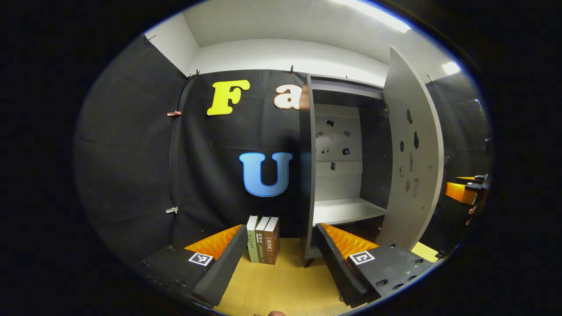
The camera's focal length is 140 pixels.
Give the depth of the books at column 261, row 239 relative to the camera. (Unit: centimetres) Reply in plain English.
Approximately 51.5 centimeters.
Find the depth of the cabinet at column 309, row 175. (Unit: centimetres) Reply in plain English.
47.5 centimeters.
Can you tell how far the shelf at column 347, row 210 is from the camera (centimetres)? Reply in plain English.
Roughly 55.4 centimeters from the viewpoint.
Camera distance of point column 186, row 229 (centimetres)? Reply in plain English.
Roughly 68.9 centimeters.
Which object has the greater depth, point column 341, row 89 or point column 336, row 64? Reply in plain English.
Point column 336, row 64 is further.
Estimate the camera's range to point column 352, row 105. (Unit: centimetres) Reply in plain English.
I'd say 71.0 centimeters.
